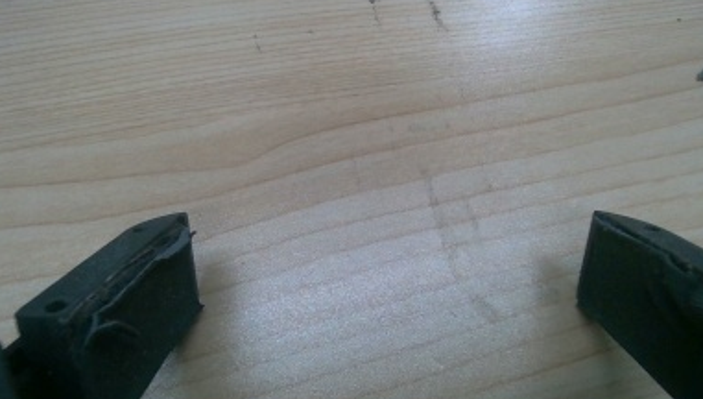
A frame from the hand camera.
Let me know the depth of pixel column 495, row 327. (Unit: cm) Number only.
9.6
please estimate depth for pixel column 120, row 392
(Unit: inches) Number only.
2.5
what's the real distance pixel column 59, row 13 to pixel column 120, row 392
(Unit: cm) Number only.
14.3
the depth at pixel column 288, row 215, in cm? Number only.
10.8
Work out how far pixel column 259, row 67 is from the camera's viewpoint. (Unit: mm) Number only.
132
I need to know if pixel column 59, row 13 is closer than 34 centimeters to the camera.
Yes.
